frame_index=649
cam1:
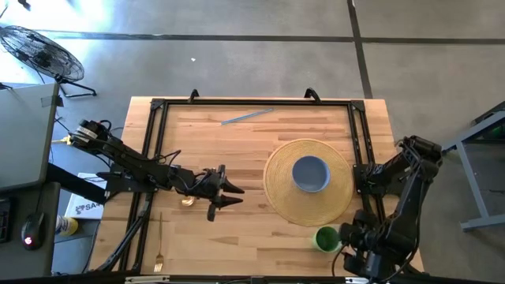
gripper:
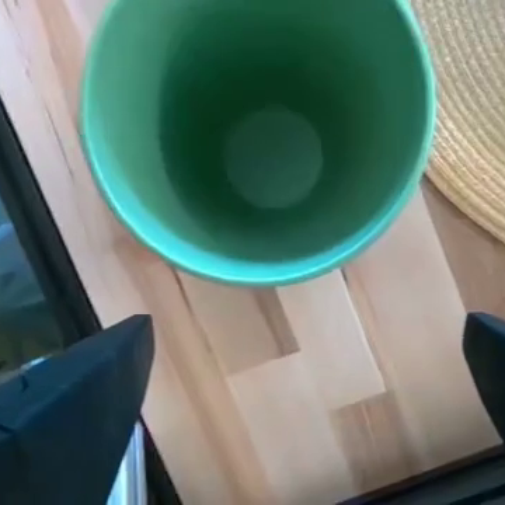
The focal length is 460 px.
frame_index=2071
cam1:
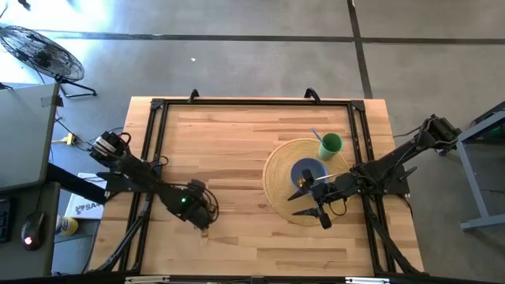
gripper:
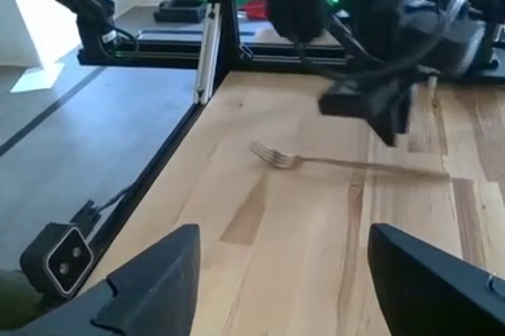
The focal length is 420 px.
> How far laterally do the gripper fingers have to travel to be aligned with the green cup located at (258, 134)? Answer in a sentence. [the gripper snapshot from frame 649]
The lateral shift required before the jaws line up with the green cup located at (258, 134) is 1.9 cm to the left.
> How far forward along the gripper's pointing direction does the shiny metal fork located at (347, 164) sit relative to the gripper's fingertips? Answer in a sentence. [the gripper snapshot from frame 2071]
Only counting the approach direction, the shiny metal fork located at (347, 164) is forward of the fingertip plane by 34.8 cm.
